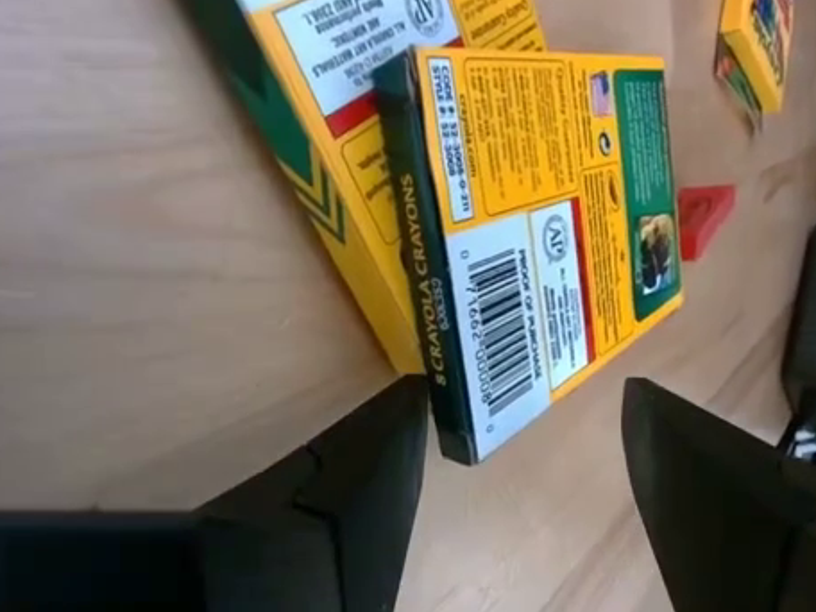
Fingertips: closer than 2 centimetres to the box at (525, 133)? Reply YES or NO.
NO
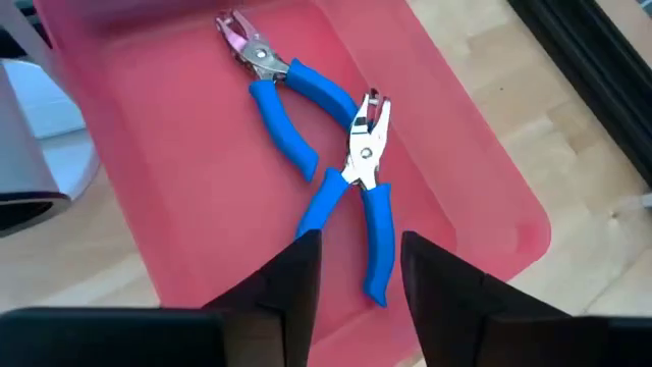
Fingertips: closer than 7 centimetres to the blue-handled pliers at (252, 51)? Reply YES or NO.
NO
